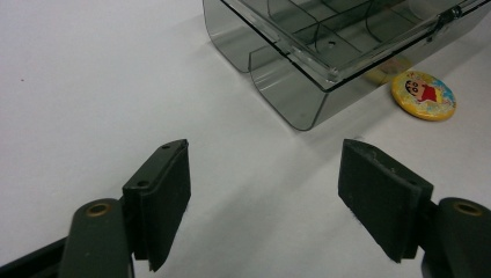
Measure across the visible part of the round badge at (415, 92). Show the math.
Actual size ≈ 4.3 cm
Edge pixels: (393, 83), (454, 109)
Size in the image = √((454 − 393)² + (109 − 83)²) = 66 px
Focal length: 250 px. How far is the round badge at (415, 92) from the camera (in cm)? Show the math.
Distance from the camera = focal length × actual size / size in the image = 250 × 4.3 / 66 = 16.3 cm
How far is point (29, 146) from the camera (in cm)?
14.9
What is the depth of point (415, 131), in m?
0.16
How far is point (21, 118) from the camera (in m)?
0.16
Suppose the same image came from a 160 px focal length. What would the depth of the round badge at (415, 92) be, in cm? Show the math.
Distance from the camera = focal length × actual size / size in the image = 160 × 4.3 / 66 = 10.4 cm
